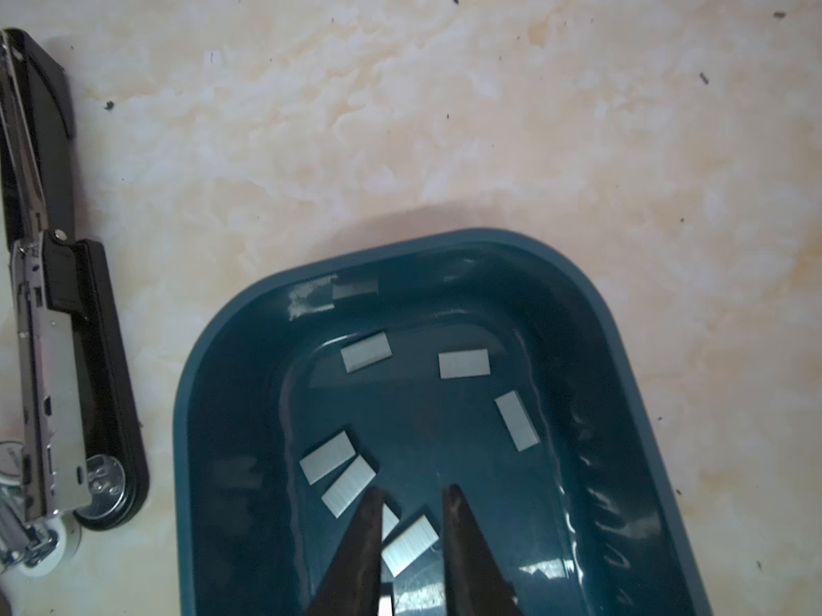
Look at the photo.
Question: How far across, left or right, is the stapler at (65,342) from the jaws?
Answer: Left 0.175 meters

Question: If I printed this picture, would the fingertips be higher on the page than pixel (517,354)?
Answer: No

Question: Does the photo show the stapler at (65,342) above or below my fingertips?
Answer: Above

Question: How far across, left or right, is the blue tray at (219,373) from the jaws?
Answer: Left 0.075 meters

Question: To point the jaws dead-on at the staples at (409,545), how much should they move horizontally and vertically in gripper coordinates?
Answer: Right 0.001 meters, then down 0.087 meters

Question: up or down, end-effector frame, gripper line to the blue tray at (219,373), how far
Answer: Up 0.003 meters

